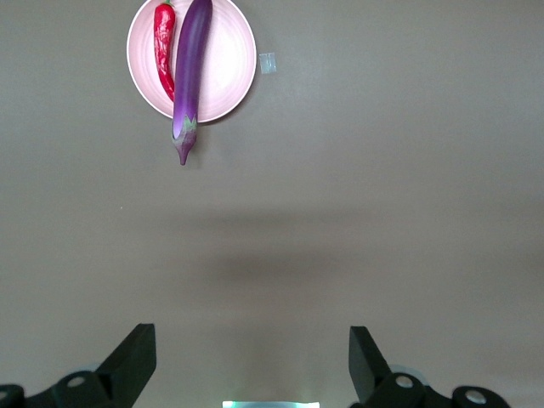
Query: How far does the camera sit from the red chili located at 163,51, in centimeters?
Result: Around 49.9 centimeters
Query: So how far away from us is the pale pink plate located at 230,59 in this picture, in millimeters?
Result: Around 520 millimeters
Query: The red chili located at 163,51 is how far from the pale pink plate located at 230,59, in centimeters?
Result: Around 10.2 centimeters
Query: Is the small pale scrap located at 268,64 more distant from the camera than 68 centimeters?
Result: No
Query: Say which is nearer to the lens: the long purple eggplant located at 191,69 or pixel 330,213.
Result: The long purple eggplant located at 191,69
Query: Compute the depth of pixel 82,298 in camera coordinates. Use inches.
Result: Around 24.1 inches
